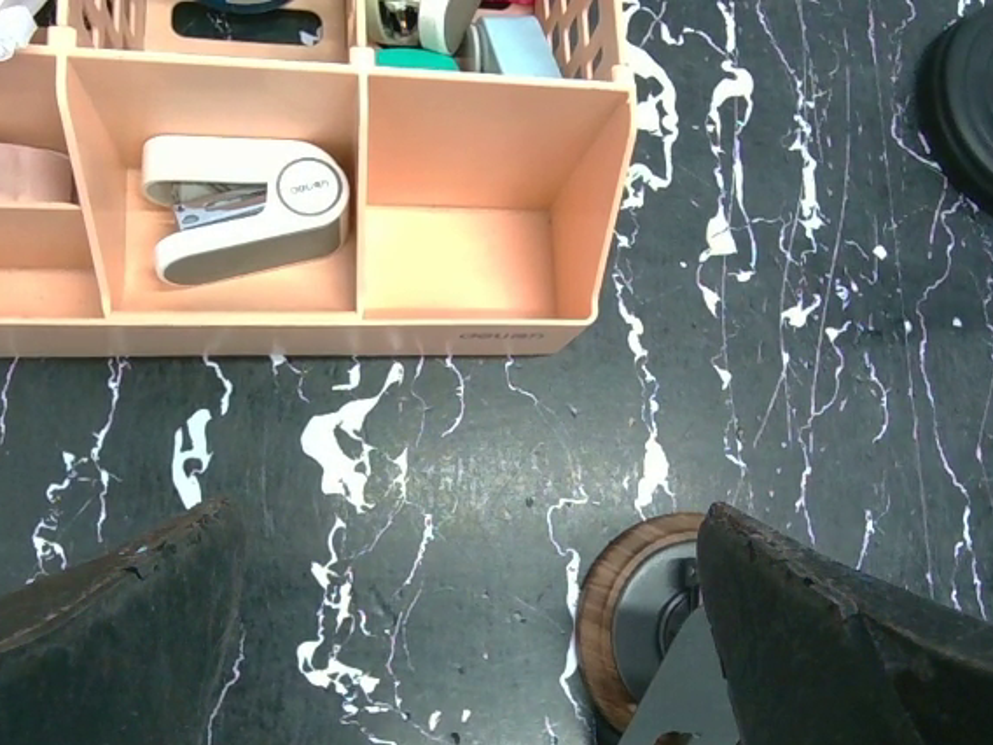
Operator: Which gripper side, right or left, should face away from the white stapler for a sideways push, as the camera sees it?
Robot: Right
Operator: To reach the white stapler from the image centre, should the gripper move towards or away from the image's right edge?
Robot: Away from
